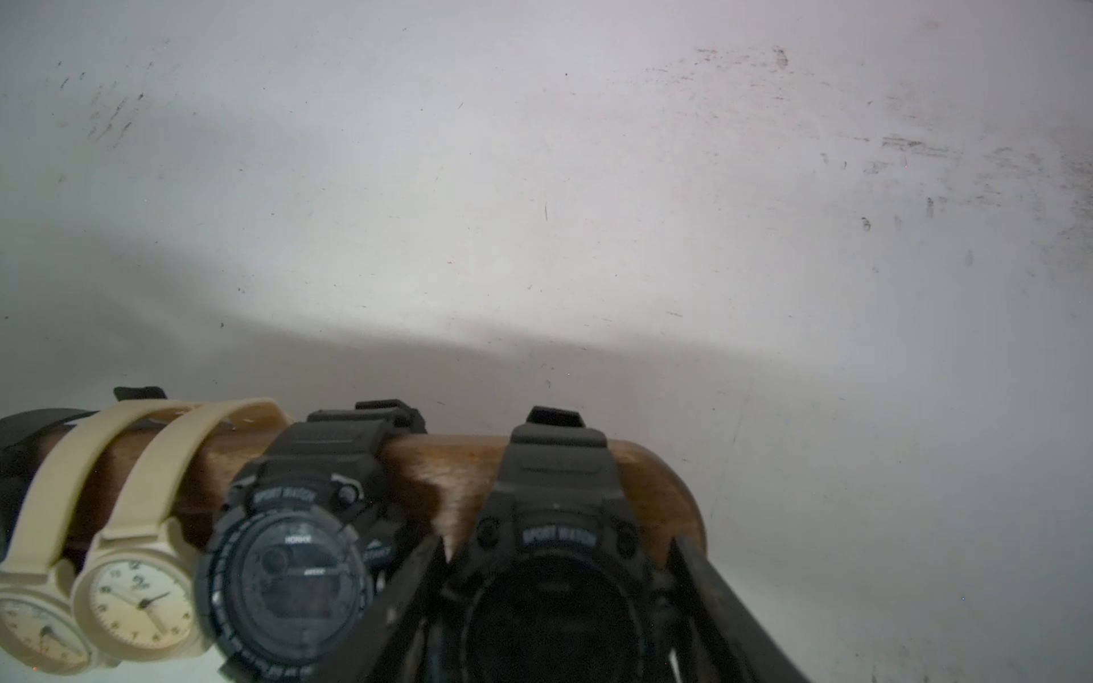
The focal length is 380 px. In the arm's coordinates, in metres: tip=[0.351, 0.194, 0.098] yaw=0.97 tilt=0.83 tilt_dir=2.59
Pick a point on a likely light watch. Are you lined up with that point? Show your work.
Likely light watch: at (139, 606)
Spot straight below the gripper: (552, 557)
Gap right in the picture ≈ -0.109 m
Gap up in the picture ≈ -0.012 m
Picture right, in the arm's axes = (cos(yaw), sin(yaw)) = (cos(0.97), sin(0.97)) = (0.565, 0.825)
Picture up, in the arm's axes = (-sin(yaw), cos(yaw)) = (-0.825, 0.565)
Move = gap right × picture right + gap up × picture up = -0.109 × (0.565, 0.825) + (-0.012) × (-0.825, 0.565) = (-0.052, -0.097) m
New position = tip + move = (0.351, 0.194) + (-0.052, -0.097) = (0.299, 0.097) m
Distance to move = √((-0.052)² + (-0.097)²) = 0.110 m
Lined up (within 0.02 m)? 0.110 ≥ 0.02, so no
